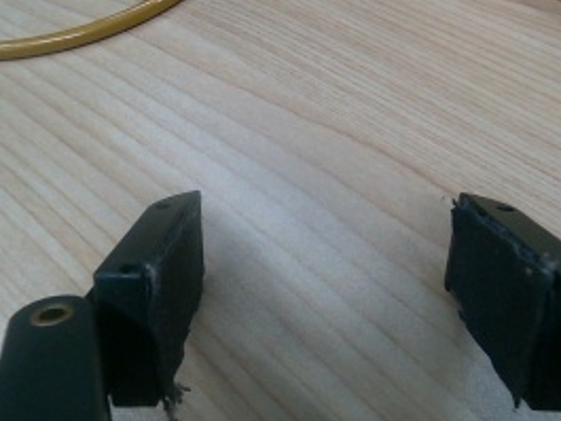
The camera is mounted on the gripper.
* **depth to point x=159, y=172:** 12.4 cm
* **range point x=174, y=43 to point x=30, y=316:** 11.1 cm
* **depth reading for point x=174, y=43:** 15.0 cm
* **estimated 3D distance, point x=225, y=111 to point x=490, y=68:** 8.4 cm
* **point x=363, y=413 camera depth:** 9.5 cm
* **point x=388, y=307 depth:** 10.6 cm
* **point x=490, y=68 depth estimate:** 14.4 cm
